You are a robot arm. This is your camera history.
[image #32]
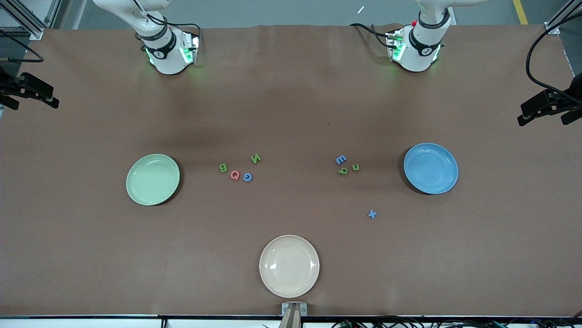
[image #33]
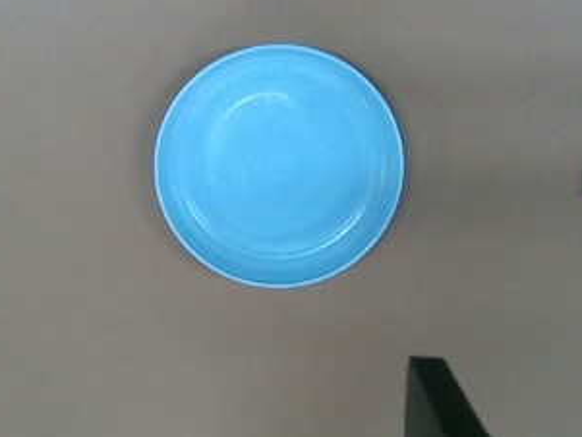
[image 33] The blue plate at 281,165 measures 20.1 cm across.
